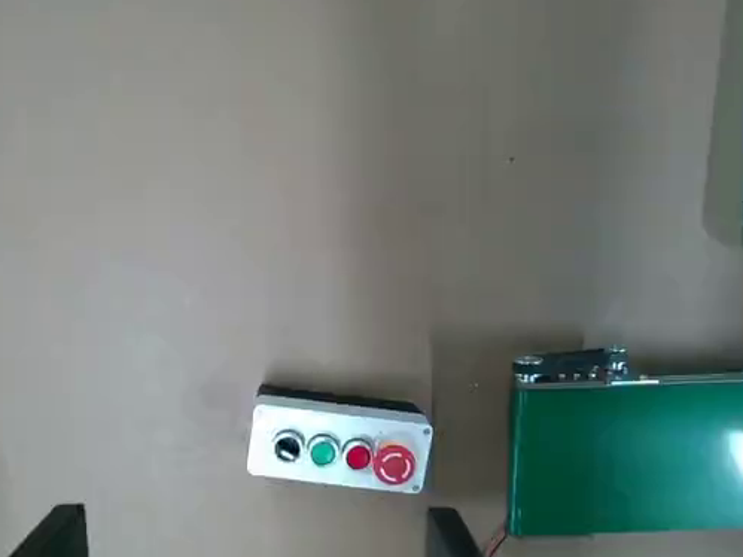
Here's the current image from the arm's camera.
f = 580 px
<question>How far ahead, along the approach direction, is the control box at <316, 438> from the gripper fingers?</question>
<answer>approx. 0.374m</answer>
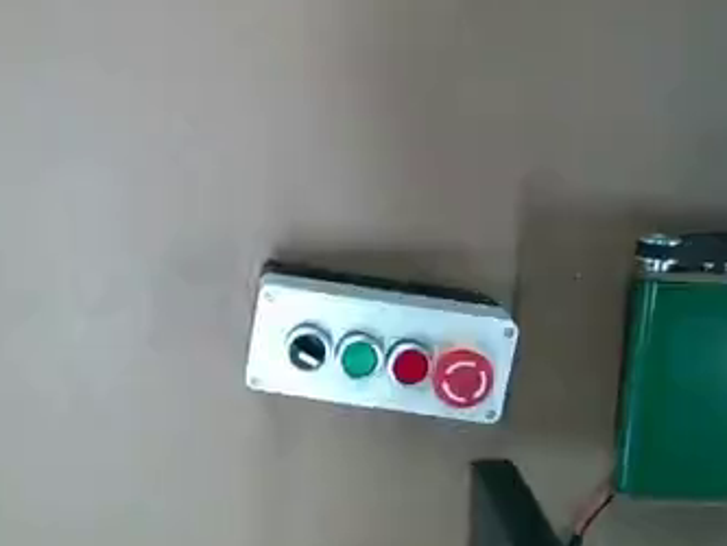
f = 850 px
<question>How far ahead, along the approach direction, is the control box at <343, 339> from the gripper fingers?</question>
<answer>approx. 0.378m</answer>
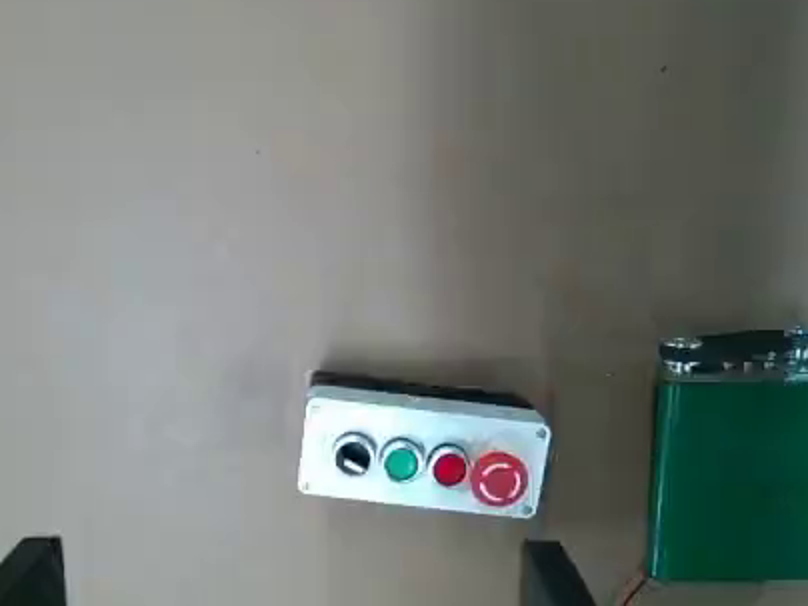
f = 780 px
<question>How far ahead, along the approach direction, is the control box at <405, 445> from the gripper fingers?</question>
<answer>approx. 0.367m</answer>
